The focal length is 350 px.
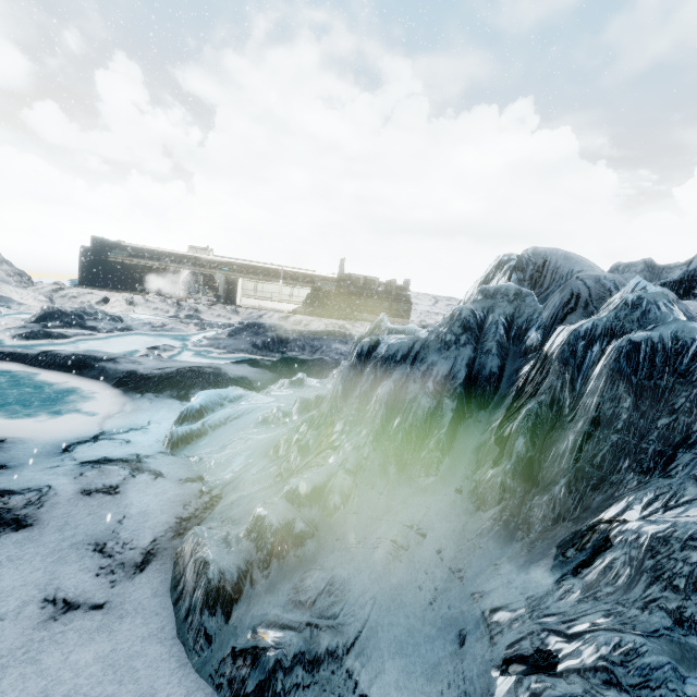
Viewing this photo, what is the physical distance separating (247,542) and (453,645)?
2.30 m

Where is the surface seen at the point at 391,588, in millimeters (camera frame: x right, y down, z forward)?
(400, 2231, 3238)

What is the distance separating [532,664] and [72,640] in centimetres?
426

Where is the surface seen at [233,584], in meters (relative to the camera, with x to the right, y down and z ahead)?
(-1.19, 2.45, 3.62)

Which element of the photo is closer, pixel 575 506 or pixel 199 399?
pixel 575 506

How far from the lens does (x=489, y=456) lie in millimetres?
3912

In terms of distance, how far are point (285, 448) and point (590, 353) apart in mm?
4796

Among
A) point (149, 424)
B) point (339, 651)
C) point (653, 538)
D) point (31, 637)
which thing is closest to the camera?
point (653, 538)

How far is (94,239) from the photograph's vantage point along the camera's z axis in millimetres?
33750

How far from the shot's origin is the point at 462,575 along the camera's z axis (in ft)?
10.4

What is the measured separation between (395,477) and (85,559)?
13.1 feet

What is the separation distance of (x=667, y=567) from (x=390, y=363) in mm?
3499

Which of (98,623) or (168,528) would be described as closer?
(98,623)

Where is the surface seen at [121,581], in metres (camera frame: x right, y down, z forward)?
(-2.71, 2.78, 4.16)

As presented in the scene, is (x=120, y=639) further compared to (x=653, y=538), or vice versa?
(x=120, y=639)

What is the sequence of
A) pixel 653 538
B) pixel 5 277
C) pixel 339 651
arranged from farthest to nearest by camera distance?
pixel 5 277 > pixel 339 651 > pixel 653 538

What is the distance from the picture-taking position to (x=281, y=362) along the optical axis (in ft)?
47.1

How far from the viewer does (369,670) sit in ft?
9.23

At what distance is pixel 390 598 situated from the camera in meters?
3.17

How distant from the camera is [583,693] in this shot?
205 centimetres

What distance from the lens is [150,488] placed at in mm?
5758

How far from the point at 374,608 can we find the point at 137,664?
2416 millimetres

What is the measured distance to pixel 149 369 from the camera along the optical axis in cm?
1209
